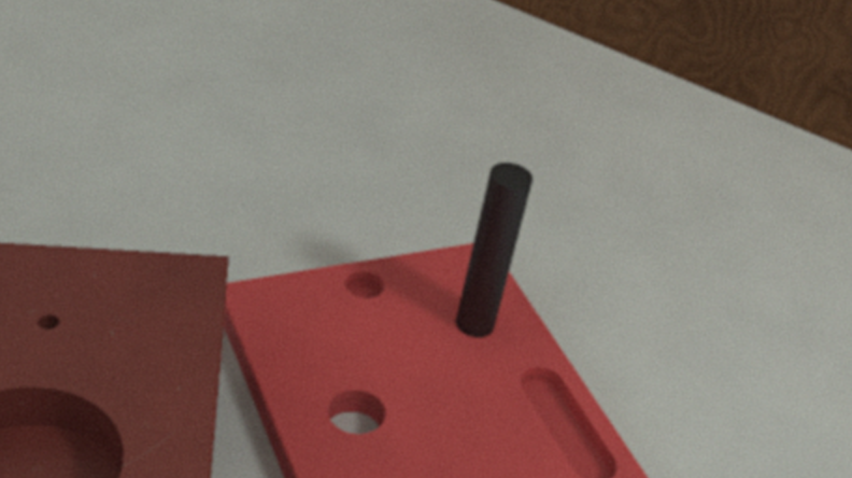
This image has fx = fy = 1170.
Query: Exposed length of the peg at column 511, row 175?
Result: 6 centimeters
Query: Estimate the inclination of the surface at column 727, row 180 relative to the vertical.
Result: 90 degrees
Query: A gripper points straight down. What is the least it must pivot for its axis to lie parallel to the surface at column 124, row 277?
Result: 90 degrees
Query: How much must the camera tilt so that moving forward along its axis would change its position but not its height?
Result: 39 degrees
